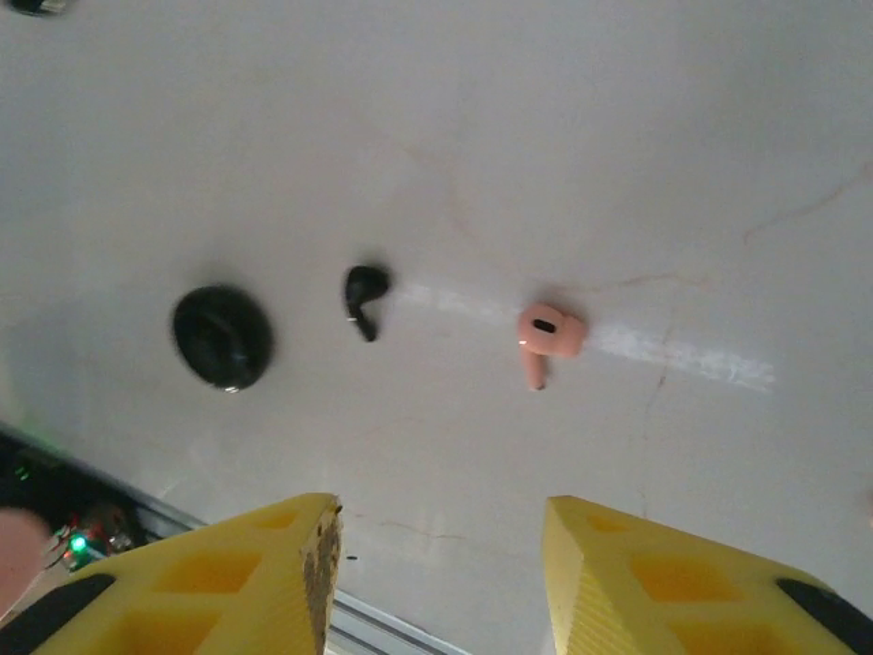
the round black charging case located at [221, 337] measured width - 48 mm
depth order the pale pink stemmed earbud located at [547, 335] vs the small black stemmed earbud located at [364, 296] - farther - the small black stemmed earbud
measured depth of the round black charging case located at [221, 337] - 226 mm
